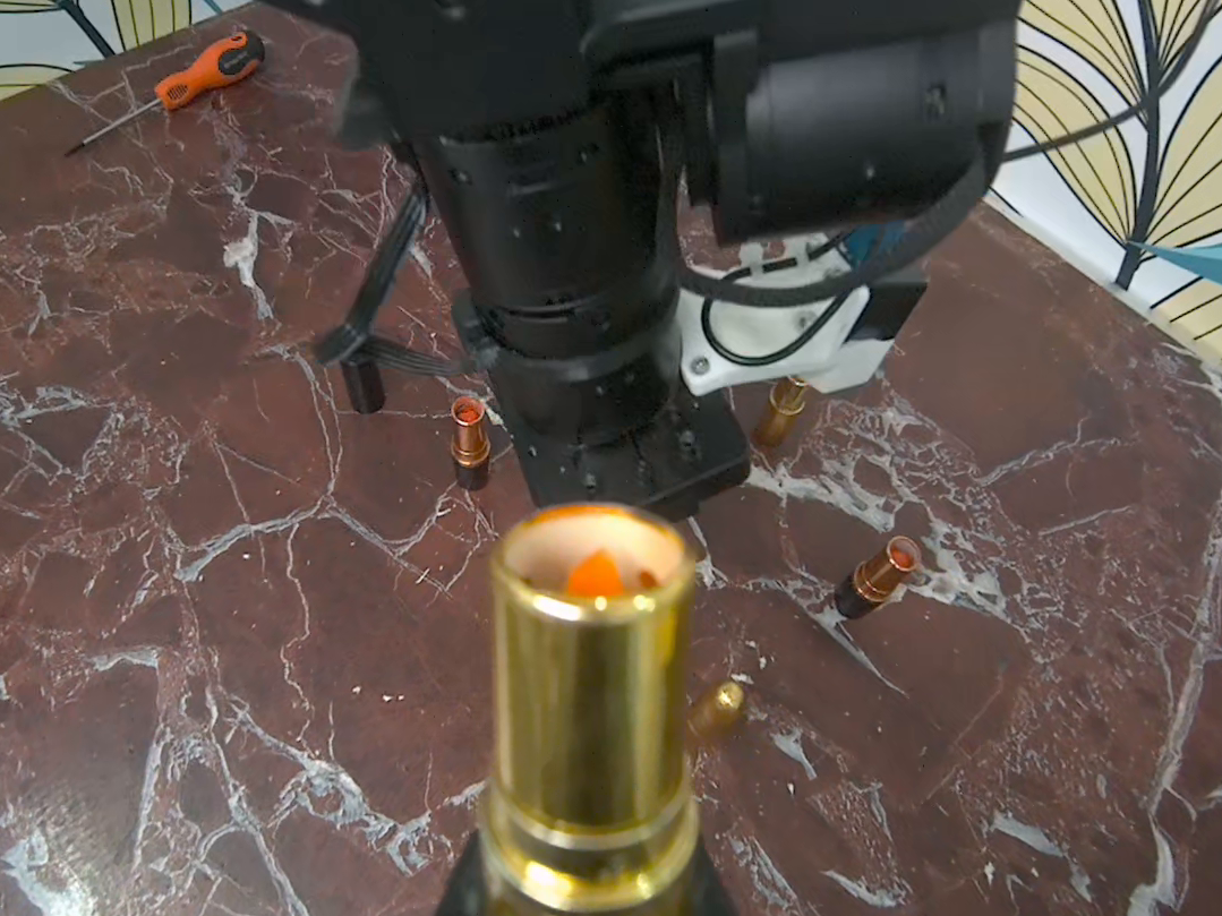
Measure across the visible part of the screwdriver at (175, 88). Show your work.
Real span ≈ 13.9 cm
Edges: (86, 135), (263, 43)
Span in pixels = √((263 - 86)² + (135 - 43)²) = 199 px
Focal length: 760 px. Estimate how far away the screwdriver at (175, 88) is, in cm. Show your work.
Distance = focal length · real span / span in pixels = 760 · 13.9 / 199 = 53.1 cm
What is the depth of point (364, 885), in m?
0.333
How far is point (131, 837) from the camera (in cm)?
33.5
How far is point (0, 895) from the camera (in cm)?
32.1
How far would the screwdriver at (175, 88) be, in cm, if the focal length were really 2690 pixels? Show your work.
Distance = focal length · real span / span in pixels = 2690 · 13.9 / 199 = 187.9 cm
